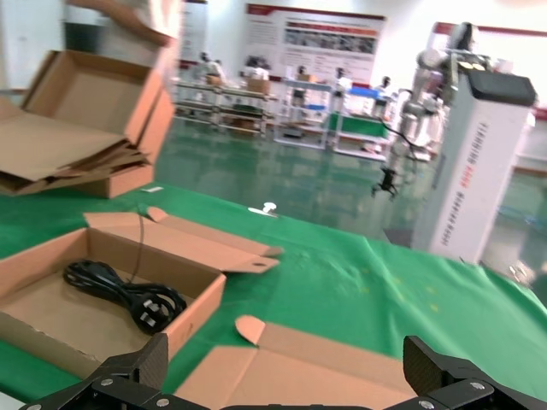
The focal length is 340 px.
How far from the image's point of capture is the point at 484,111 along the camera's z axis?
1.449 m

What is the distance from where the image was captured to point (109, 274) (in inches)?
18.28

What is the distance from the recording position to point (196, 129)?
6.307m

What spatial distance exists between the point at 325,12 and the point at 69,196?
6.430 m

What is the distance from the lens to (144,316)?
0.406 meters

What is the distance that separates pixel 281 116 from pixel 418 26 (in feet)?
9.090

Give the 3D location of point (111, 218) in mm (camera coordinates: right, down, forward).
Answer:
(-297, 22, 605)

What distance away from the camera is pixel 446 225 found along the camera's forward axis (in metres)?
1.530

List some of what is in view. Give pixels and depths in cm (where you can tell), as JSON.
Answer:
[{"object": "lid", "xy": [256, 363], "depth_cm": 38.5}, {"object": "cord", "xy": [120, 295]}]

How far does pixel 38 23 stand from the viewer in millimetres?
5860

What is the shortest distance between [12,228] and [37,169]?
133 mm

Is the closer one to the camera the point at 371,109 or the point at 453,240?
the point at 453,240

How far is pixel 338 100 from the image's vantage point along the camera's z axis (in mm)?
5817

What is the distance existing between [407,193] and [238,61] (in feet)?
14.044

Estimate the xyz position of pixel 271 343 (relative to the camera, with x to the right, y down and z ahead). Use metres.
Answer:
(-0.005, 0.177, 0.429)

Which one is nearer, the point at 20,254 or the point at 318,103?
the point at 20,254

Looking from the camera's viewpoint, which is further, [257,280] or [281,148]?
[281,148]

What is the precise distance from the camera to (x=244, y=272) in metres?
0.581
